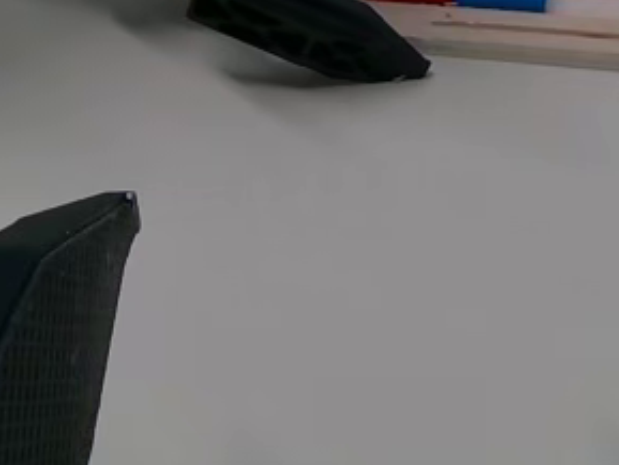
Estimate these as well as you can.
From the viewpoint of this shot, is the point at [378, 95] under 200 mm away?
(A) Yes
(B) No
(B) No
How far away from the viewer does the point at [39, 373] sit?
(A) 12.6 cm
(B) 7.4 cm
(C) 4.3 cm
(B) 7.4 cm
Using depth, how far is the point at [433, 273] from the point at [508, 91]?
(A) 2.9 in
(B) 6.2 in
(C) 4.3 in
(A) 2.9 in
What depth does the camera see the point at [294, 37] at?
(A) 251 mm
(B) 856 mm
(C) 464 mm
(A) 251 mm
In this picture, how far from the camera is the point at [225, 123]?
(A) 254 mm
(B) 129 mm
(A) 254 mm
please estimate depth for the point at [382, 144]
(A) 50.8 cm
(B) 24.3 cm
(B) 24.3 cm
